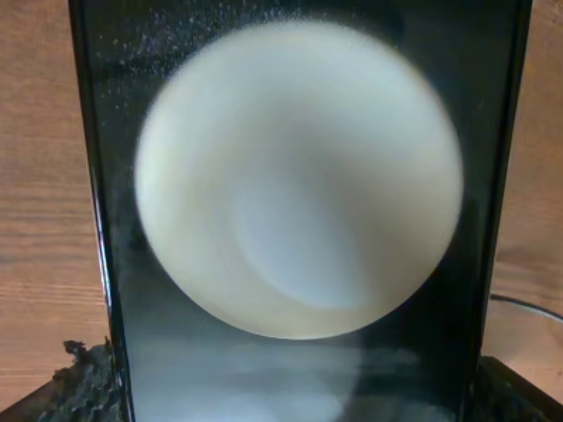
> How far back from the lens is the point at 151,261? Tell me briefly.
Looks like 8.0 centimeters.
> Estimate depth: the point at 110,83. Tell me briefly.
Roughly 7.1 centimeters.
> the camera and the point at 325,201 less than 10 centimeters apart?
yes
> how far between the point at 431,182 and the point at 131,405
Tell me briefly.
The distance is about 7.0 centimeters.
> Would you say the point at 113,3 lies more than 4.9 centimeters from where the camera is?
yes
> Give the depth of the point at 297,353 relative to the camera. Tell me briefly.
Around 8.5 centimeters.
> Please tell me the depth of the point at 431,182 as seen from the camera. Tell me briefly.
I'd say 7.5 centimeters.
